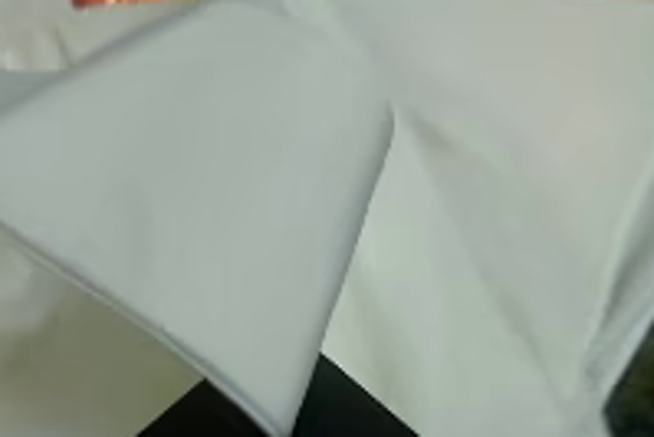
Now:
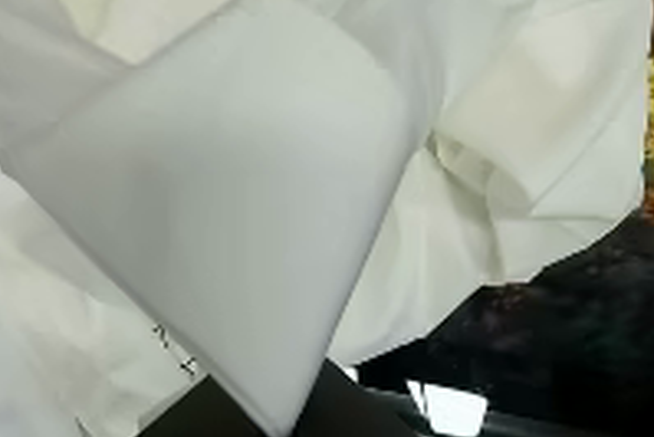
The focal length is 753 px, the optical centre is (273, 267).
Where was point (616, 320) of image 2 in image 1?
out of view
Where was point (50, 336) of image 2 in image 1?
out of view
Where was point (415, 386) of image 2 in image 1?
out of view
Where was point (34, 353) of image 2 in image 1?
out of view
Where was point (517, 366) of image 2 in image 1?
out of view
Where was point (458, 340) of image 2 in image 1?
out of view
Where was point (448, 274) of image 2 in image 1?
out of view
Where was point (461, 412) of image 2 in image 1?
out of view
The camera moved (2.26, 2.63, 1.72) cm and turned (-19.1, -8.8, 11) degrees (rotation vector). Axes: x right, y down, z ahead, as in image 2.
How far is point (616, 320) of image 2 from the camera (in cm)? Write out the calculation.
Match in image 1: out of view, so can't triangulate
Depth by eye: about 47.5 cm
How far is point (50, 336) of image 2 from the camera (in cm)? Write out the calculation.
Match in image 1: out of view, so can't triangulate
Depth by eye: about 42.5 cm
